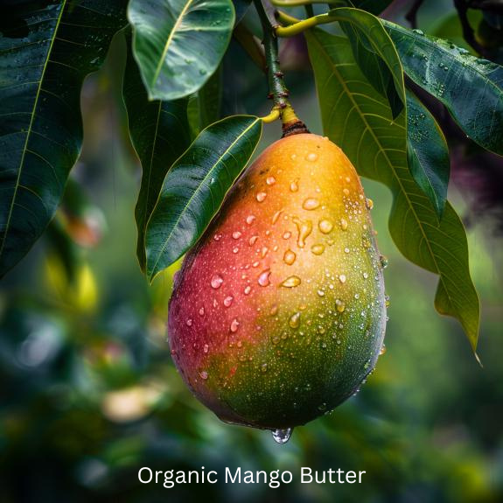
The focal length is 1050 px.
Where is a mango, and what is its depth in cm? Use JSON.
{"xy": [281, 291], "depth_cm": 40.0}
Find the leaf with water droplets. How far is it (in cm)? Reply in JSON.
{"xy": [391, 168], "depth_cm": 47.2}
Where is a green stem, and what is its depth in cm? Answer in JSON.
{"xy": [302, 24], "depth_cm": 44.8}
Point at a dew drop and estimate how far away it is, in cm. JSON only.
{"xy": [303, 230], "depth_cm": 41.1}
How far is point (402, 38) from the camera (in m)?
0.43
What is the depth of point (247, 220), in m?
0.42
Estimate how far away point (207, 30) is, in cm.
36.9
